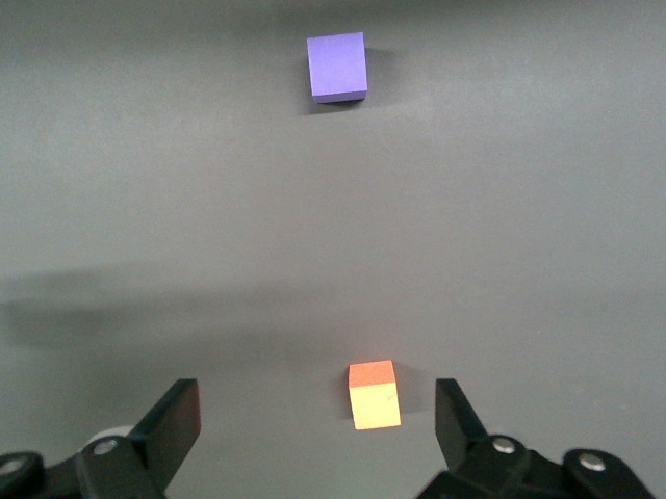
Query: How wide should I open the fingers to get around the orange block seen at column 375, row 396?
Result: approximately 0.061 metres
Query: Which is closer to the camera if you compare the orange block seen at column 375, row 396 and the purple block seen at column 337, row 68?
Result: the purple block
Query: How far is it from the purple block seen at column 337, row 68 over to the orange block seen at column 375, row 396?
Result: approximately 0.397 metres
